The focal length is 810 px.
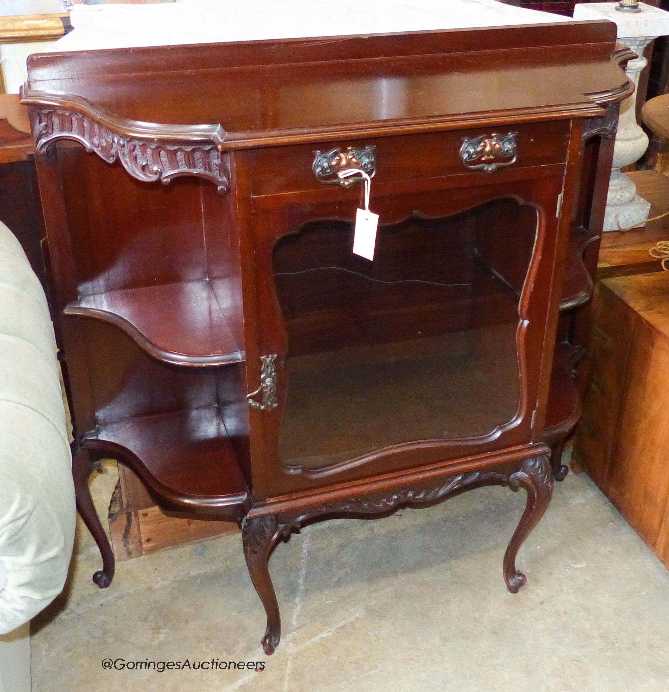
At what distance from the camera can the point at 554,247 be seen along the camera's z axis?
3.26 feet

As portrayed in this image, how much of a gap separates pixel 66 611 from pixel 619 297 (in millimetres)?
1047

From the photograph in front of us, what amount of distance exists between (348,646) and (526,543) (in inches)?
15.1

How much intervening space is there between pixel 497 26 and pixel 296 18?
0.92 feet

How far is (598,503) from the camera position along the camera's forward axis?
1.49 meters

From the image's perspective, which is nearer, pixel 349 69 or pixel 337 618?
pixel 349 69

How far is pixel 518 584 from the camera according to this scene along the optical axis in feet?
4.25

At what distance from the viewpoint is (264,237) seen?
866 mm

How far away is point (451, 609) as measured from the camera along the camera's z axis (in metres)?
1.28

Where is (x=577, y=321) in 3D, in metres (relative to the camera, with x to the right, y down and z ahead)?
(0.42, -0.04, 1.41)

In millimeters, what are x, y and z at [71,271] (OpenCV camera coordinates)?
(-342, -97, 1049)

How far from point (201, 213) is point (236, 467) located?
36 cm

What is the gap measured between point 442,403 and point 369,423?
0.36ft

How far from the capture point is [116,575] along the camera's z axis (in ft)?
4.42

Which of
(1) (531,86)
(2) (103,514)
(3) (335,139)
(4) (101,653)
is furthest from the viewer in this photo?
(2) (103,514)

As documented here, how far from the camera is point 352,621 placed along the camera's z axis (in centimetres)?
126

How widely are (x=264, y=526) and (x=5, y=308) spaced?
431mm

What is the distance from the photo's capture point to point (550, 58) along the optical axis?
1097 millimetres

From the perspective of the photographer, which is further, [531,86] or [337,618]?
[337,618]

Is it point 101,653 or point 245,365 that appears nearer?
point 245,365

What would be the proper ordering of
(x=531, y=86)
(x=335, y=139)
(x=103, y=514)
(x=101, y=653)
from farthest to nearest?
1. (x=103, y=514)
2. (x=101, y=653)
3. (x=531, y=86)
4. (x=335, y=139)

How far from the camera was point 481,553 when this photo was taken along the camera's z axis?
1385 mm

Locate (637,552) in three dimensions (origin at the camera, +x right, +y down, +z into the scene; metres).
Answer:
(0.52, 0.35, 1.39)
